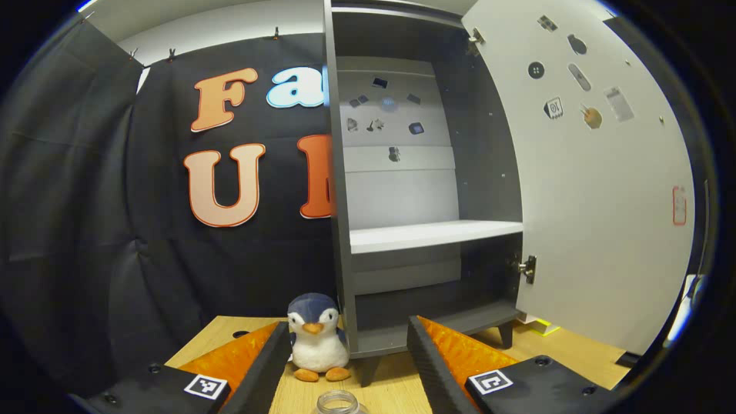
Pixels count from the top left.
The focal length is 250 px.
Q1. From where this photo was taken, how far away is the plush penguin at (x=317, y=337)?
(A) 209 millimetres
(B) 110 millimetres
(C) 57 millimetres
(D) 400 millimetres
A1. D

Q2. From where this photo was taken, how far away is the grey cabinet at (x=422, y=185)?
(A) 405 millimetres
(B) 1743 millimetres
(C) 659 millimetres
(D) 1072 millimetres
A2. C

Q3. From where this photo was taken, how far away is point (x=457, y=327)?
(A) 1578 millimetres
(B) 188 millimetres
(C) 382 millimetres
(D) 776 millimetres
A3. C

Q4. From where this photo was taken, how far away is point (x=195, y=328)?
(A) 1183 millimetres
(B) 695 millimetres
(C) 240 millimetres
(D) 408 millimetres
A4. B

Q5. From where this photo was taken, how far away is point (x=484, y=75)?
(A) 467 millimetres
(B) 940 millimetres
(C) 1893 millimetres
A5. A

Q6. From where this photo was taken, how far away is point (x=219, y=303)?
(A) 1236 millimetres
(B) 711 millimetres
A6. B

